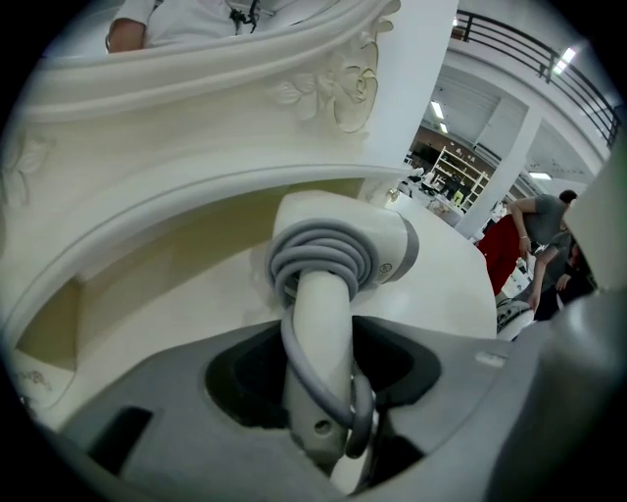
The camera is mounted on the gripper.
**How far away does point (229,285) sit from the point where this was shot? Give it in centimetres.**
About 12cm

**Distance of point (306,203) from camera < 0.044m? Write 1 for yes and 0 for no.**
0

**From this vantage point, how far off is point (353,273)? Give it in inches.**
About 4in

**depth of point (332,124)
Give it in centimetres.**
About 20cm

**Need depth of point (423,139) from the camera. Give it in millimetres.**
About 3142mm

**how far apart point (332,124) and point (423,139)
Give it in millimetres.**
About 5238mm

